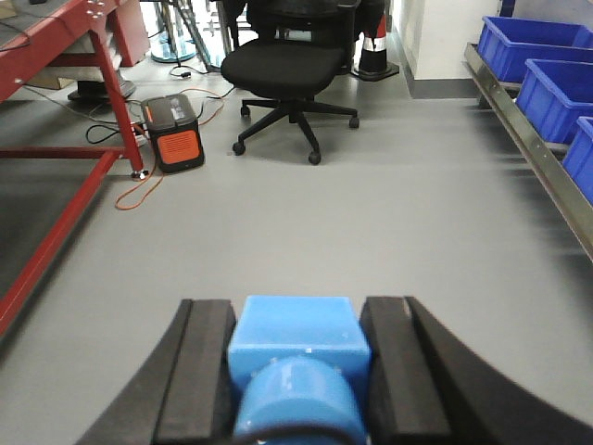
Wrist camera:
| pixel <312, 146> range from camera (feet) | 6.8 |
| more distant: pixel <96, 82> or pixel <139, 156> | pixel <96, 82> |
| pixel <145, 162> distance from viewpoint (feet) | 7.1 |
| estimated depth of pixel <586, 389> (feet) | 4.0 |
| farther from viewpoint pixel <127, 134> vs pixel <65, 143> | pixel <65, 143> |
